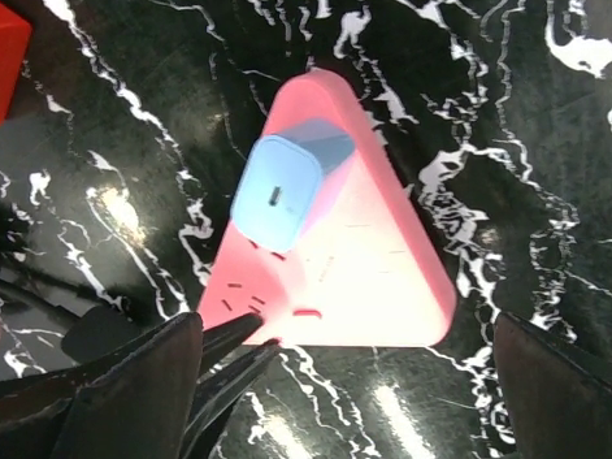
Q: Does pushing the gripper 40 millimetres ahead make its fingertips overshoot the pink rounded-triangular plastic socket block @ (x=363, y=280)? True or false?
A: False.
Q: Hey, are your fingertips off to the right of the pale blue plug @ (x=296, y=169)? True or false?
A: True.
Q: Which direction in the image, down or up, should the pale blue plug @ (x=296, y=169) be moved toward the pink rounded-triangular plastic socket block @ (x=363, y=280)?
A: Down.
